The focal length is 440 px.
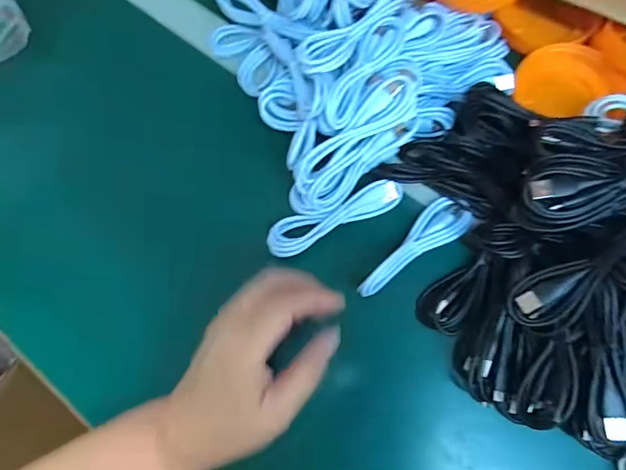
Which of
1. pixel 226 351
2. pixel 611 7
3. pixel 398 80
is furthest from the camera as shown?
pixel 611 7

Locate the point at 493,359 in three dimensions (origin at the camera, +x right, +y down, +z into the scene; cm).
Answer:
(12.7, 8.7, 30.3)

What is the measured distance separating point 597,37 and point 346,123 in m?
0.256

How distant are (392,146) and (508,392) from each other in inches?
7.98

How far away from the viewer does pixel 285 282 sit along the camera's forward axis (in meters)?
0.292

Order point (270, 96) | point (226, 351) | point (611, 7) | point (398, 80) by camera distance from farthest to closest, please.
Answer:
point (611, 7), point (270, 96), point (398, 80), point (226, 351)

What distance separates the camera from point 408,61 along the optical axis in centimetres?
36.0

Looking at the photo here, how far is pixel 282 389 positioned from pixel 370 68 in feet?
0.810

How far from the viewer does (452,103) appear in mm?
373

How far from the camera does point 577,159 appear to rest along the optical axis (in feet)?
0.944

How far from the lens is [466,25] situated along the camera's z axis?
0.368 m

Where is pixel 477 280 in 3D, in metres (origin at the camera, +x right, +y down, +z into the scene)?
(0.128, 0.034, 0.331)

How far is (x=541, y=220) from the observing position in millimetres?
283

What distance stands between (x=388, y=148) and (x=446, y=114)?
2.60 inches

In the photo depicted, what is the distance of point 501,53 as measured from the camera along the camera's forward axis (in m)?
0.371

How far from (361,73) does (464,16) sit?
4.56 inches

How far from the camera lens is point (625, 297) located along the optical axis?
279 mm

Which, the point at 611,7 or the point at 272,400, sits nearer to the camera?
the point at 272,400

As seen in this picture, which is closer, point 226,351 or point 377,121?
point 226,351

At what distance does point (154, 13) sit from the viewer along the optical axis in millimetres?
459

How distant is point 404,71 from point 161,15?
27.3 cm

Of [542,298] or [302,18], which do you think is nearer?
[542,298]

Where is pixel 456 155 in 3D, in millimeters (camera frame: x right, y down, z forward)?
(121, -67, 356)
